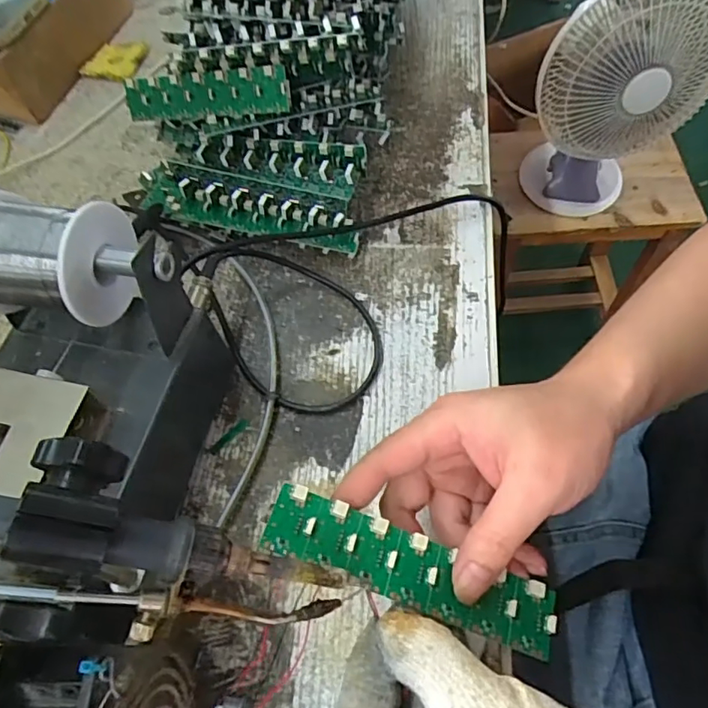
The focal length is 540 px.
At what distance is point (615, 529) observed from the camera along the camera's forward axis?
382 millimetres

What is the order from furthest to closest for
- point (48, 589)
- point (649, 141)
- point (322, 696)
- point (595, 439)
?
point (649, 141) → point (322, 696) → point (595, 439) → point (48, 589)

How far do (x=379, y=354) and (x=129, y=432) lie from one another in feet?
0.545

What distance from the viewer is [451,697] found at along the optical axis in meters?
0.188

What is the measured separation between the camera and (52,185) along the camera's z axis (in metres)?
0.483

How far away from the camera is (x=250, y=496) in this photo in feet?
1.094

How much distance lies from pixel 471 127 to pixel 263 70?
18.4 centimetres

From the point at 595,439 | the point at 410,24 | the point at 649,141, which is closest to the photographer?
the point at 595,439

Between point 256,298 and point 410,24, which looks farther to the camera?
point 410,24

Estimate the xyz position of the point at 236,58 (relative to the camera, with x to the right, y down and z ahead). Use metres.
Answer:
(-0.084, -0.210, 0.386)

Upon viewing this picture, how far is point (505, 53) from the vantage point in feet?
3.820

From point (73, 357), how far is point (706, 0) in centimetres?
69.1

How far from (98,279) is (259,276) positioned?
0.142 m

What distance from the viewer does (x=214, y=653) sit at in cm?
29.4

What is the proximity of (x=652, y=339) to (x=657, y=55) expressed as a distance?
478 mm

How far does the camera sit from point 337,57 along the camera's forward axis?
0.379m

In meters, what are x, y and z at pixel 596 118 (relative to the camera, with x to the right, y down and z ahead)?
(0.282, -0.274, 0.629)

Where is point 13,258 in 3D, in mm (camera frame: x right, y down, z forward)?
(-177, -50, 282)

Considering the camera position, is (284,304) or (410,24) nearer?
(284,304)

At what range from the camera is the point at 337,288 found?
1.314 feet

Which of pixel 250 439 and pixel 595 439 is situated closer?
pixel 595 439

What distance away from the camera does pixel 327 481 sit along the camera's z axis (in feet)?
1.097

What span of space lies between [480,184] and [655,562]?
0.992 feet
